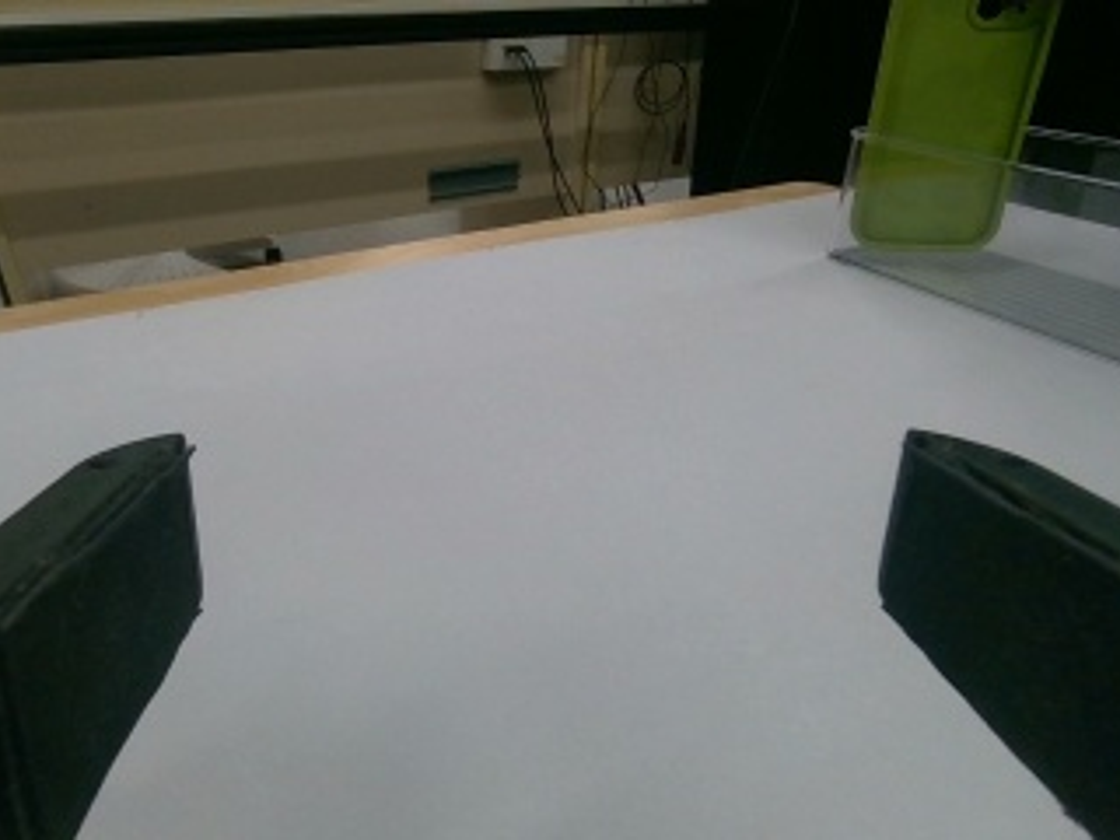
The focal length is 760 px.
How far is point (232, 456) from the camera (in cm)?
27.7
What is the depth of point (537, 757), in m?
0.17
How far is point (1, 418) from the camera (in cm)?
30.1
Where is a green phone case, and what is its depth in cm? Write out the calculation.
Pixel: (964, 43)
Edge pixels: (873, 102), (1020, 135)
Apparent size = sqrt((1020 - 873)^2 + (135 - 102)^2) = 151 px
Real size ≈ 7.8 cm
Depth = focal length * real size / apparent size = 760 * 7.8 / 151 = 39.3 cm
